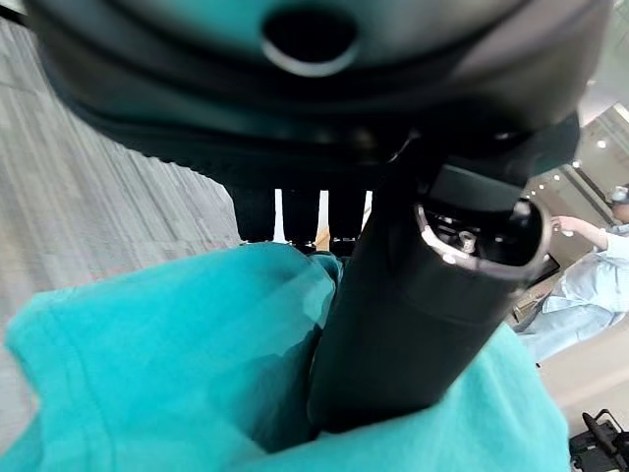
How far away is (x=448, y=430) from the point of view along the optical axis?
0.239 feet

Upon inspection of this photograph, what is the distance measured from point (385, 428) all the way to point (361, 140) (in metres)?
0.06

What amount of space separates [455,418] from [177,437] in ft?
0.23

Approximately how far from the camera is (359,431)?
0.230 feet

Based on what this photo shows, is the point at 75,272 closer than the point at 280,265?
No

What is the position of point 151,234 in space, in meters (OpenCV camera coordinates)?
(-0.532, -0.038, 0.901)

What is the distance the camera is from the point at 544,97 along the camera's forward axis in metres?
0.05

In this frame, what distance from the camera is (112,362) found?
7.8 cm

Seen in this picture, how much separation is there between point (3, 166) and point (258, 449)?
104.9 cm

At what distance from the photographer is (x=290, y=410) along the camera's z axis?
3.20 inches

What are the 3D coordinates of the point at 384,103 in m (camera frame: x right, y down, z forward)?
(0.009, -0.024, 0.050)

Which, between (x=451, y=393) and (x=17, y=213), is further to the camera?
(x=17, y=213)

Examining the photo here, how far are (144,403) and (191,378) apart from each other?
0.01 metres

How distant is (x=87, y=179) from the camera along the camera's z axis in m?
0.86

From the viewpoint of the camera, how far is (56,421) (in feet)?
0.22

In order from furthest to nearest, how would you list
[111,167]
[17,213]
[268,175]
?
[111,167]
[17,213]
[268,175]

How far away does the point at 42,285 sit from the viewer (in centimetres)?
63.1

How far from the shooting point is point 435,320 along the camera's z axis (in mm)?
57

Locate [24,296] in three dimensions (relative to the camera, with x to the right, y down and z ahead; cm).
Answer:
(-61.4, 9.9, 59.6)

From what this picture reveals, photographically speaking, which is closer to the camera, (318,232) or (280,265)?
(280,265)

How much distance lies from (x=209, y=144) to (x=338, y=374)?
5.9 cm

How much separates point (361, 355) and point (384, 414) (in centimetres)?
1.8

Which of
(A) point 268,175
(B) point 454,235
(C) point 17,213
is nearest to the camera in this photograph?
(B) point 454,235
